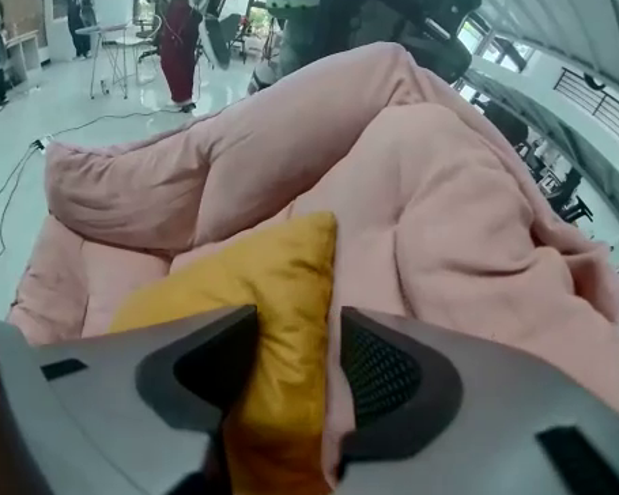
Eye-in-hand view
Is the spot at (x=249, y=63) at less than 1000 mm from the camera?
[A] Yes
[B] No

[B] No

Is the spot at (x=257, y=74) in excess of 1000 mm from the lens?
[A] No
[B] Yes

[A] No

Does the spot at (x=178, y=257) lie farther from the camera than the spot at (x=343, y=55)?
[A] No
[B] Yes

[B] Yes

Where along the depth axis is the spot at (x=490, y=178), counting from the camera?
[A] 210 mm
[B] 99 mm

[B] 99 mm

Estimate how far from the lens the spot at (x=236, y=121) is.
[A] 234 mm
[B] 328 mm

[A] 234 mm

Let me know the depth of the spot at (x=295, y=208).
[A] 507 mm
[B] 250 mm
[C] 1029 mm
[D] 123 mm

[B] 250 mm

